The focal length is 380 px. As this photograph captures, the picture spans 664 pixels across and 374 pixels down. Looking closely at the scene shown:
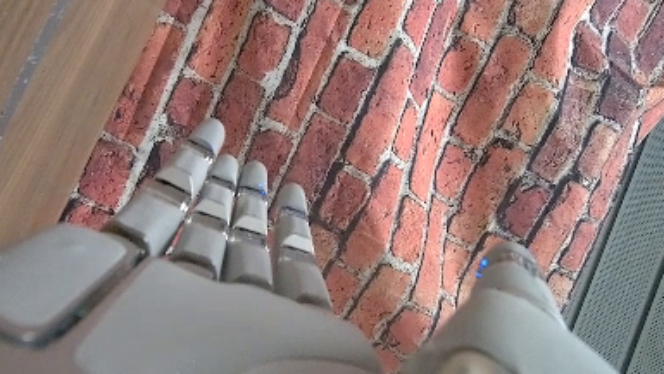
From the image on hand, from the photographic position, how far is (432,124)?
2.277 feet

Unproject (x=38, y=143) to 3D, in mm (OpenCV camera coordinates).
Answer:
(-276, -38, 330)

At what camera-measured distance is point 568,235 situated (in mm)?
730

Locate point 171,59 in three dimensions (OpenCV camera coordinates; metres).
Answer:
(-0.240, -0.176, 0.549)

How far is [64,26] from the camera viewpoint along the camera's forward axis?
0.939ft

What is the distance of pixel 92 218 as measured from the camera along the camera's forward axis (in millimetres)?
513

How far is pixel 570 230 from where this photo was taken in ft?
2.39

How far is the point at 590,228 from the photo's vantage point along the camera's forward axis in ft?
2.46

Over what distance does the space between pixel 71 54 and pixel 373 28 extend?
409mm

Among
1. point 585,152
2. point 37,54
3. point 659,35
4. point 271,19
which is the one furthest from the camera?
point 659,35

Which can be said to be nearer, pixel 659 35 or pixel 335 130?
pixel 335 130

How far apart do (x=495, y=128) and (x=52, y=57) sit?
0.65 metres

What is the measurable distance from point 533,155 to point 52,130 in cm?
70.4

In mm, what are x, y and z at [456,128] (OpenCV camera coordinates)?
(215, -96, 715)

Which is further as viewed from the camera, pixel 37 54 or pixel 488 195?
pixel 488 195

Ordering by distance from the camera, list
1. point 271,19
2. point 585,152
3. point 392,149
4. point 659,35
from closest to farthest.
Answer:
point 271,19, point 392,149, point 585,152, point 659,35

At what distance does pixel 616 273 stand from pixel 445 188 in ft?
3.11

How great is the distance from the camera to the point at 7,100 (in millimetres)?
252

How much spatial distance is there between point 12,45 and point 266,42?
36.5 centimetres

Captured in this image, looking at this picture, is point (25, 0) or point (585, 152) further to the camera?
point (585, 152)

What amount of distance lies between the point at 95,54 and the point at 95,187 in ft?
0.73

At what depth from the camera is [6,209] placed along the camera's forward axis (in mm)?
323

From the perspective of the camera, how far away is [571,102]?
699 millimetres
